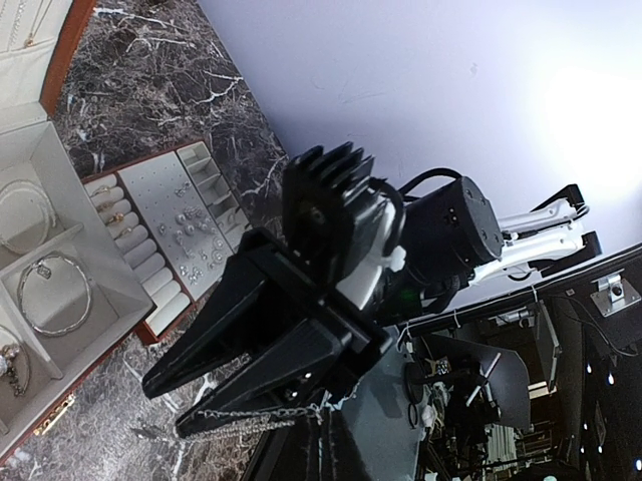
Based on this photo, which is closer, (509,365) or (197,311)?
(197,311)

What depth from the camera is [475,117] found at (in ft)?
1.885

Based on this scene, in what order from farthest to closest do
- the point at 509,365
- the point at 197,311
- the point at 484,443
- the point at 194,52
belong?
the point at 484,443 → the point at 509,365 → the point at 194,52 → the point at 197,311

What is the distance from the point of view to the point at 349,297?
18.6 cm

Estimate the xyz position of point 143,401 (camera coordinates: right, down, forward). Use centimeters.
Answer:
(-14.7, 13.9, 25.4)

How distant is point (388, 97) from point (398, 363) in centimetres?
59.3

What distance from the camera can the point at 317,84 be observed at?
0.634 m

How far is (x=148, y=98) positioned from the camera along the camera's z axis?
372 mm

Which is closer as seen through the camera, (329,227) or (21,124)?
(329,227)

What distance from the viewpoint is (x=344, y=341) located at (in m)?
0.158

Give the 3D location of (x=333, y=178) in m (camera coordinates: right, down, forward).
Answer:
(0.007, -0.022, 0.119)

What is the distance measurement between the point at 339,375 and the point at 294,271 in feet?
0.208

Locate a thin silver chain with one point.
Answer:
(252, 413)

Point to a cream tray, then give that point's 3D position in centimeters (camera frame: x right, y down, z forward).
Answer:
[171, 230], at (-14.0, -1.1, 32.2)

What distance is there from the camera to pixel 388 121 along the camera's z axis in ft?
2.062

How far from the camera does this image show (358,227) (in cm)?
12.4

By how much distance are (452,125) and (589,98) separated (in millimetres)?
301

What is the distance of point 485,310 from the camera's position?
744mm

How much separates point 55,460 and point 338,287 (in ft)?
0.799
